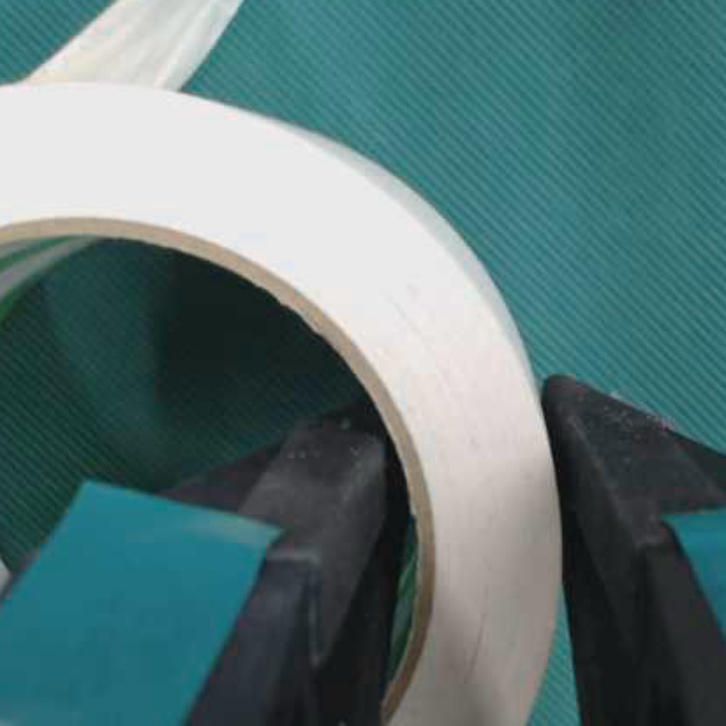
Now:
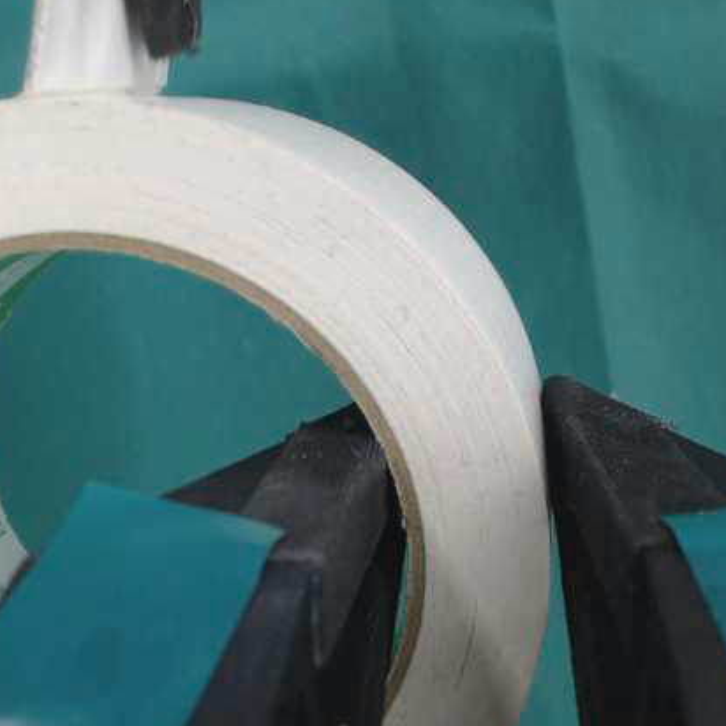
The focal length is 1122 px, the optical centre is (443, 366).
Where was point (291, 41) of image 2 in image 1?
out of view
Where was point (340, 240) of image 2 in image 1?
moved
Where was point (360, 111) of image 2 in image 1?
out of view
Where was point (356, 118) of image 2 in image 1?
out of view
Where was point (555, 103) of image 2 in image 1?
out of view
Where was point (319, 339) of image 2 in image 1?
moved
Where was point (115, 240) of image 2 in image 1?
moved
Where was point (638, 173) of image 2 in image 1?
out of view
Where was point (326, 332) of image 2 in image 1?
moved
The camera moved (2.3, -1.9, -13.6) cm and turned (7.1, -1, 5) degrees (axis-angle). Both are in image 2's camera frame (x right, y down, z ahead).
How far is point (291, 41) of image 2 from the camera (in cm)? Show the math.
Same point in image 1: out of view, so can't triangulate
Depth by eye ≈ 32.8 cm
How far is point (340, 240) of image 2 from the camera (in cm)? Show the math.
Same point in image 1: it moved, so can't triangulate
Depth by eye ≈ 11.7 cm
